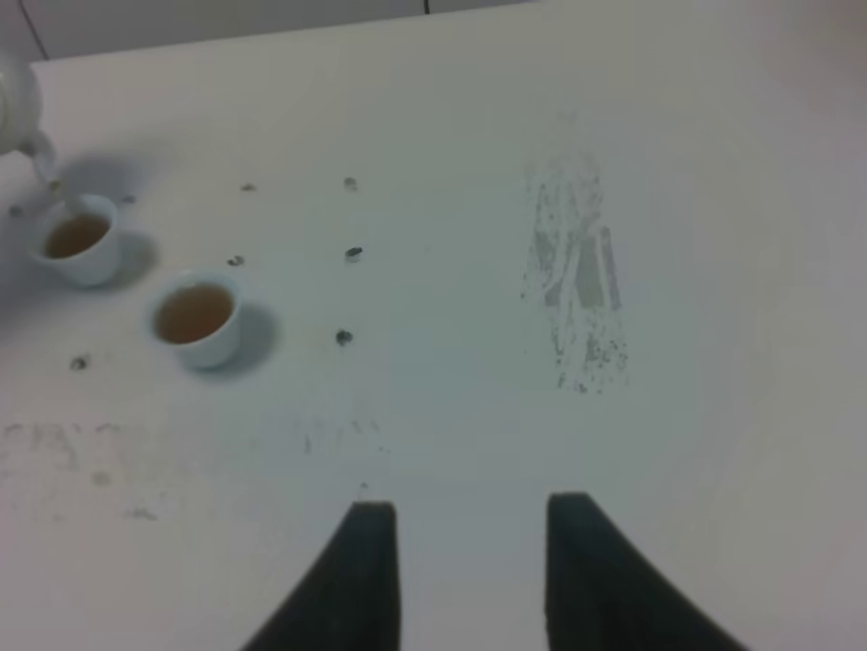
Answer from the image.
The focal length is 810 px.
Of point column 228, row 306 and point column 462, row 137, point column 228, row 306 is higher.
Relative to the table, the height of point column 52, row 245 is 1.5in.
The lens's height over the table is 14.3in.
